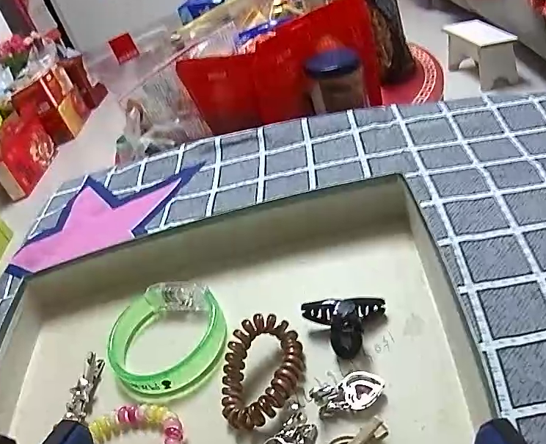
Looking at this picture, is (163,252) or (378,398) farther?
(163,252)

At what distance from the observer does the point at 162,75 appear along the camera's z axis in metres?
0.767

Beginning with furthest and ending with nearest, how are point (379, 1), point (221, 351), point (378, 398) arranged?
1. point (379, 1)
2. point (221, 351)
3. point (378, 398)

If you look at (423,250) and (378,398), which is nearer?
(378,398)

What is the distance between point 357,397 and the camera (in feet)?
0.633

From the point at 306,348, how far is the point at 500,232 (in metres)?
0.140

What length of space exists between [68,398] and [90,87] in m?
2.834

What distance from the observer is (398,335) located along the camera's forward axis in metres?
0.219

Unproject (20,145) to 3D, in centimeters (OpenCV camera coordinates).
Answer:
(-126.7, -43.2, 201.5)

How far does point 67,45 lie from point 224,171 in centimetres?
484.5

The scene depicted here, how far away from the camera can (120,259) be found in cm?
30.2

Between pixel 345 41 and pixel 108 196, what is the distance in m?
0.512

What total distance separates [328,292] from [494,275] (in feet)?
0.318

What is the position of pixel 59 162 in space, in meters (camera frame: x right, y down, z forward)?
(-1.123, -0.346, 2.196)

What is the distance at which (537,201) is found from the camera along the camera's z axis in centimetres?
26.6

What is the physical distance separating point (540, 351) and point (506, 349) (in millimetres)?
18

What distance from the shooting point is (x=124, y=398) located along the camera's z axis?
236 mm

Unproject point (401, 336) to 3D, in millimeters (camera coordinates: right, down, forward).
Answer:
(65, 57, 218)

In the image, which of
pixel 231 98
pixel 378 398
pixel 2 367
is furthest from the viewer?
pixel 231 98

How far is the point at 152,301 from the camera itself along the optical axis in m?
0.276

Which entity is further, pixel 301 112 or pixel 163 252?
pixel 301 112

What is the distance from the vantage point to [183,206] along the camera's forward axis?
38.2cm

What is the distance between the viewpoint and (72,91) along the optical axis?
2.489m
